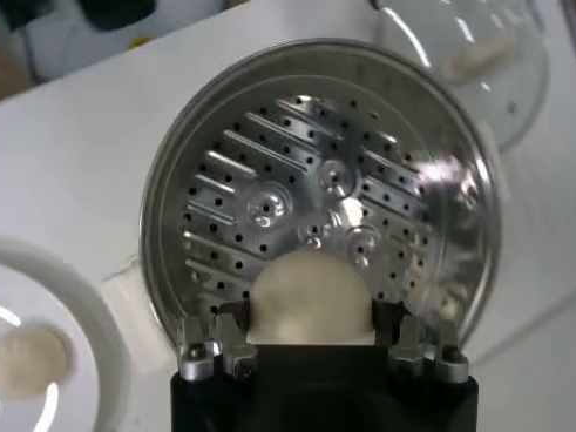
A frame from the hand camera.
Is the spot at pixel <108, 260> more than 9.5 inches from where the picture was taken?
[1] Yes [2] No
1

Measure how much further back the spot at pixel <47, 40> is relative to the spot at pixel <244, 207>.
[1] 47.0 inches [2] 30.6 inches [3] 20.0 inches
3

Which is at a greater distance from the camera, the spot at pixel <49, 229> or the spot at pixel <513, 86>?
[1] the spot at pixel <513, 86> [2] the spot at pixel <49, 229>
1

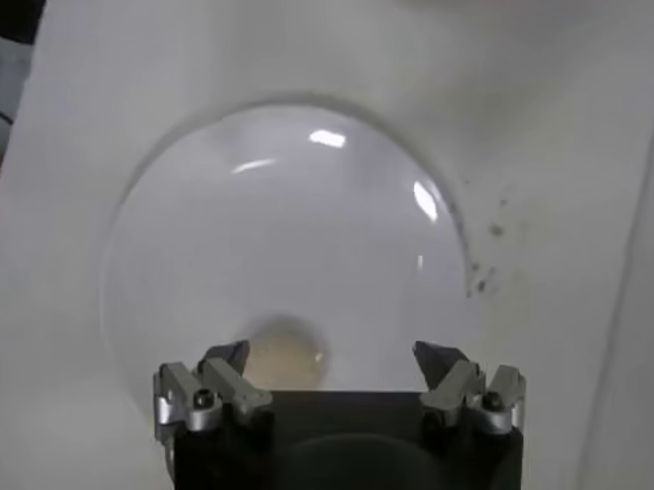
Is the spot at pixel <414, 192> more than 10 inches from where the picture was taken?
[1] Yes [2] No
1

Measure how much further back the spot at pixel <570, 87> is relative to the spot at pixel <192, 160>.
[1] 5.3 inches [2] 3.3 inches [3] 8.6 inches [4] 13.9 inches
2

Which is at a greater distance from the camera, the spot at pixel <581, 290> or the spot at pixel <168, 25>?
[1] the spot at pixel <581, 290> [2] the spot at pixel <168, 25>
1

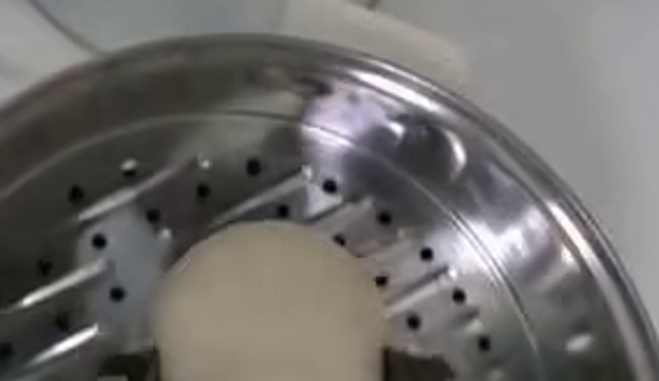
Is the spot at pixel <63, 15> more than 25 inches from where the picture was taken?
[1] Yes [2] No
2

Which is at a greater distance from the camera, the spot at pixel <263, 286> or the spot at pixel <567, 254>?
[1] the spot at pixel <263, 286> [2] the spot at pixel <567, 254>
2

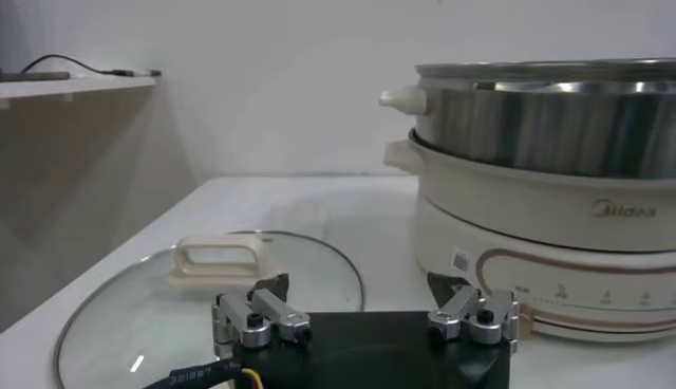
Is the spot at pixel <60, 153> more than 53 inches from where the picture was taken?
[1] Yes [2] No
2

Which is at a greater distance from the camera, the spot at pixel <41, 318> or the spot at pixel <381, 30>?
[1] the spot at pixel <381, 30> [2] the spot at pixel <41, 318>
1

